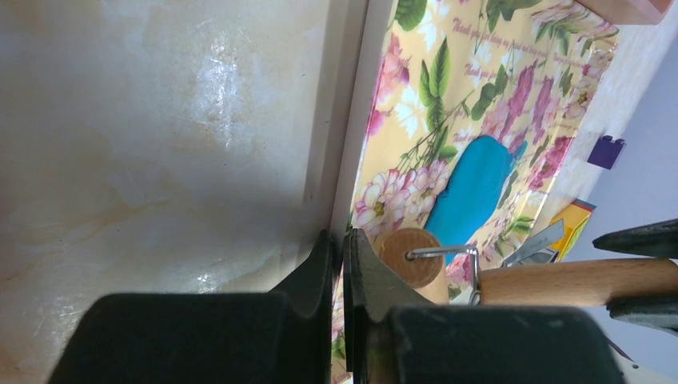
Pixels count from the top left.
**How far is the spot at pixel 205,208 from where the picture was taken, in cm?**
10.6 centimeters.

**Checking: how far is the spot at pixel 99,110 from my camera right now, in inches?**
3.0 inches.

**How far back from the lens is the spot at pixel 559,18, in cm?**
20.4 centimeters.

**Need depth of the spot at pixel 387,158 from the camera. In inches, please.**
6.1 inches.

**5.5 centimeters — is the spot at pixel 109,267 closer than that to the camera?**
No.

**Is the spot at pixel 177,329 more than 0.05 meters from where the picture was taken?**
No.

